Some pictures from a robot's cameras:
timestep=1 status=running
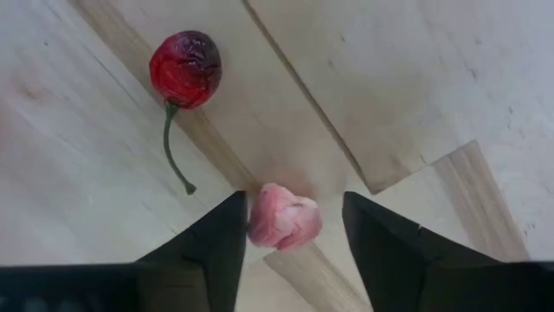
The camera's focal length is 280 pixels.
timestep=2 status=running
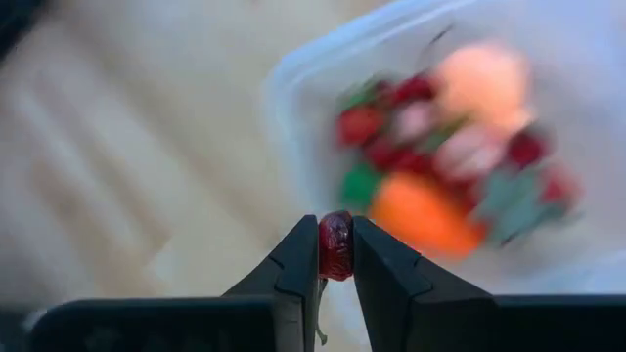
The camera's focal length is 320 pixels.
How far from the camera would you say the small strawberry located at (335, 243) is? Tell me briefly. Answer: Looks like 10.9 cm.
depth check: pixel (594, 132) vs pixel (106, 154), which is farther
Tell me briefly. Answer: Pixel (106, 154) is further.
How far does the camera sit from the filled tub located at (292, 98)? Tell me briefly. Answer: 26.1 cm from the camera.
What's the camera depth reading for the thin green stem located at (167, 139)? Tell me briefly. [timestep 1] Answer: Roughly 10.7 cm.
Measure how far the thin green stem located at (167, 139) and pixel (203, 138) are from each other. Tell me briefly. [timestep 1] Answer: About 1.4 cm apart.
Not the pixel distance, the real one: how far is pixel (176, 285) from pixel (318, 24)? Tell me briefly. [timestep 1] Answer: 8.4 cm or so.
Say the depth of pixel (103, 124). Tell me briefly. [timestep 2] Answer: Somewhere near 30.5 cm.
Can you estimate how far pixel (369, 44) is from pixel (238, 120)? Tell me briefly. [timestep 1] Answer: Around 5.2 cm, point to point.
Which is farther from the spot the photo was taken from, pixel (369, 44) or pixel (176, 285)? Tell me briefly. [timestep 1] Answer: The more distant is pixel (369, 44).
